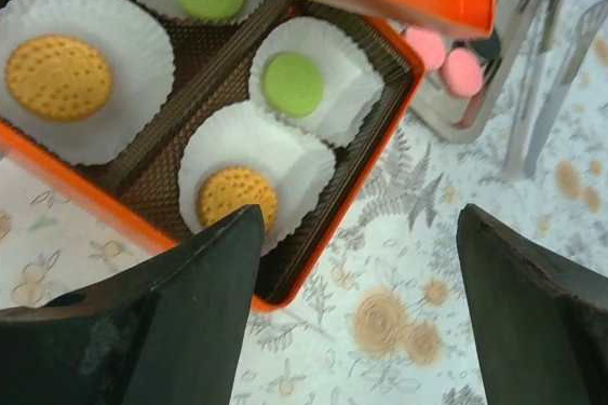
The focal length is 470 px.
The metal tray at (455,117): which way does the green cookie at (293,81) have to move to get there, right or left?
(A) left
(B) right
(B) right
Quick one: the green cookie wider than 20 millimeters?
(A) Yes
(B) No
(A) Yes
